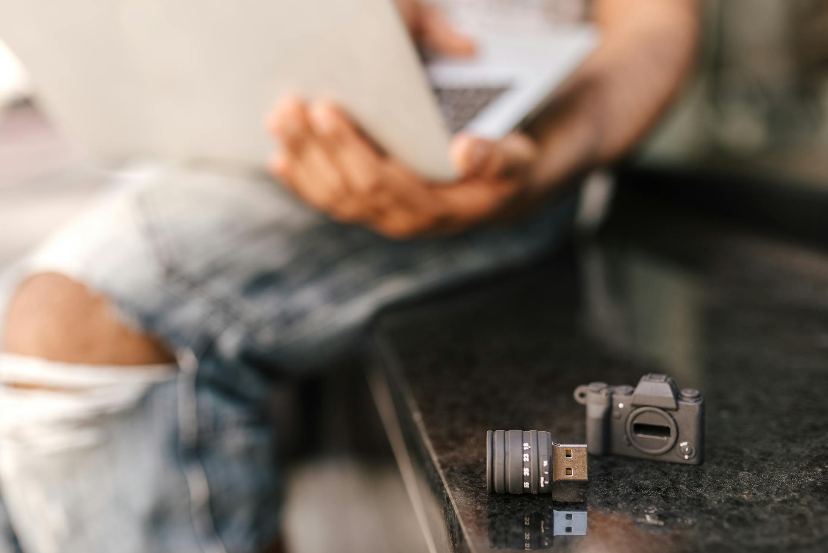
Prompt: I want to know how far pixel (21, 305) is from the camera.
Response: about 454 mm

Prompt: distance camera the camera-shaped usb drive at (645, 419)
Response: about 328 mm

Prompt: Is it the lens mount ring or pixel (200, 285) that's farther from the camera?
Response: pixel (200, 285)

